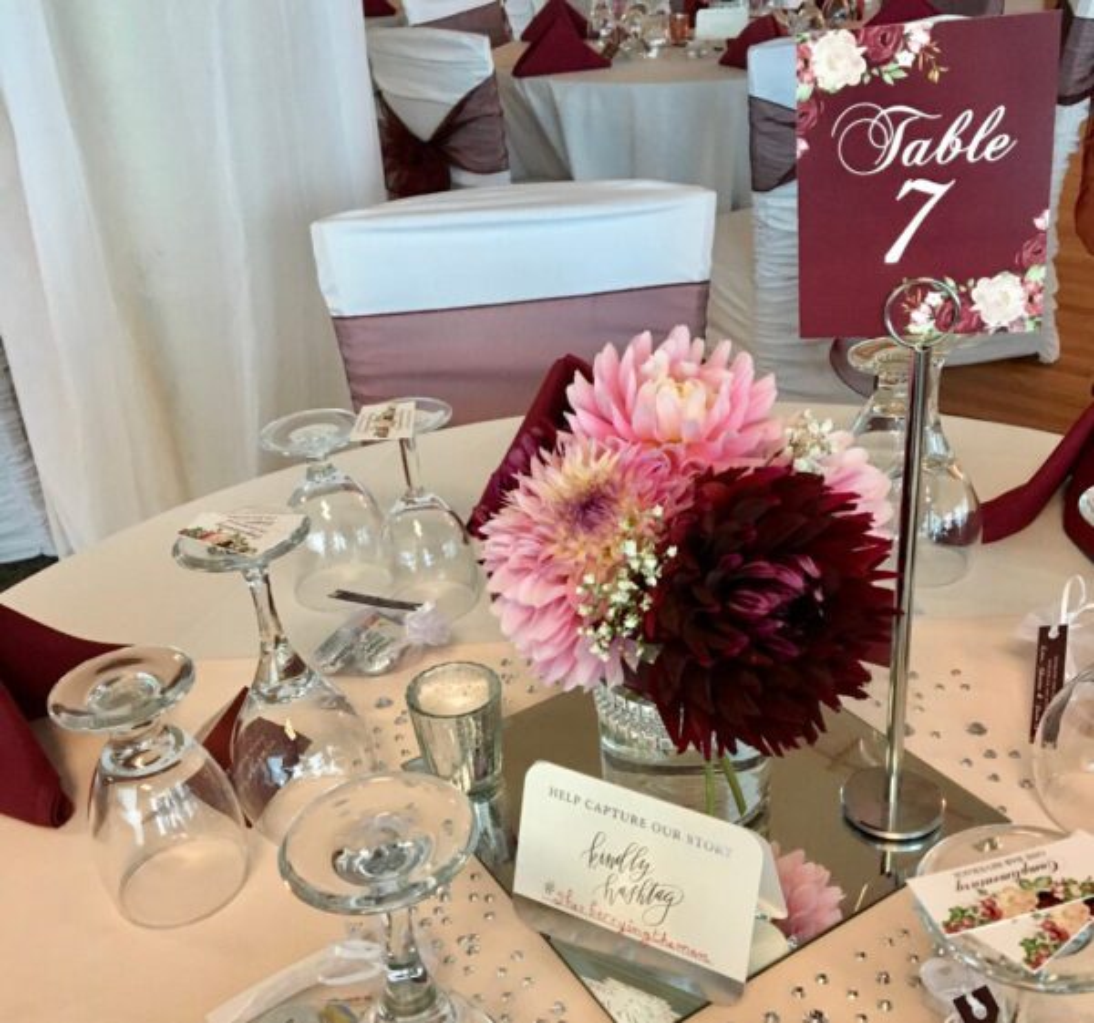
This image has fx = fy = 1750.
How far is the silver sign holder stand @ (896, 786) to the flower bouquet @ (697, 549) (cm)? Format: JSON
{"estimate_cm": 24.8}

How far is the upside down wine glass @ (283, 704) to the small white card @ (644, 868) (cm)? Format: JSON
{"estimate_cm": 24.6}

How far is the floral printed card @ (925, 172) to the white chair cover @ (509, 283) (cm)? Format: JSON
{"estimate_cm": 88.5}

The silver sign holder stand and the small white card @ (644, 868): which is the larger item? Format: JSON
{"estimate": "silver sign holder stand"}

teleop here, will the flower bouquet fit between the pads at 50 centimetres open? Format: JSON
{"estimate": true}

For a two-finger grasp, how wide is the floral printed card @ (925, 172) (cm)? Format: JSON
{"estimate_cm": 12.5}

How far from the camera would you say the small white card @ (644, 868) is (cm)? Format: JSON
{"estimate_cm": 88.3}

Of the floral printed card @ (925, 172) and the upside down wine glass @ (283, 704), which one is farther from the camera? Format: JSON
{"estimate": "upside down wine glass"}

